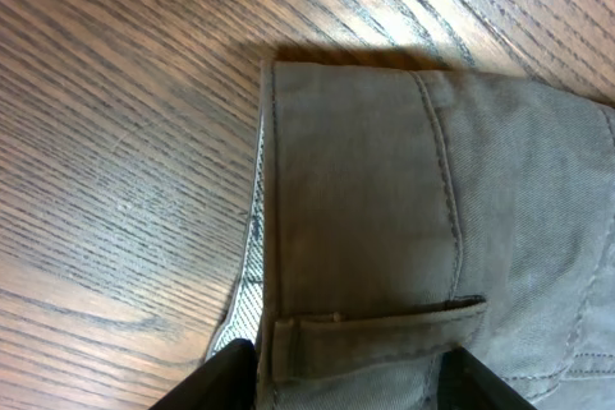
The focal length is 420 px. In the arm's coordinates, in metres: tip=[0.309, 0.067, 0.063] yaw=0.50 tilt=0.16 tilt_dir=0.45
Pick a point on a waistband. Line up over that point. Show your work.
Waistband: at (362, 229)
Spot straight below the gripper: (346, 362)
Error right in the picture ~ 0.005 m
Error up in the picture ~ 0.032 m
Picture right, in the arm's axes = (cos(yaw), sin(yaw)) = (cos(0.50), sin(0.50)) = (0.878, 0.479)
Picture up, in the arm's axes = (-sin(yaw), cos(yaw)) = (-0.479, 0.878)
Move = error right * picture right + error up * picture up = 0.005 * (0.878, 0.479) + 0.032 * (-0.479, 0.878) = (-0.011, 0.030) m
New position = tip + move = (0.309, 0.067) + (-0.011, 0.030) = (0.298, 0.097) m
Length of the move = sqrt((-0.011)**2 + 0.030**2) = 0.032 m
Lined up already (within 0.02 m)? 0.032 >= 0.02, so no
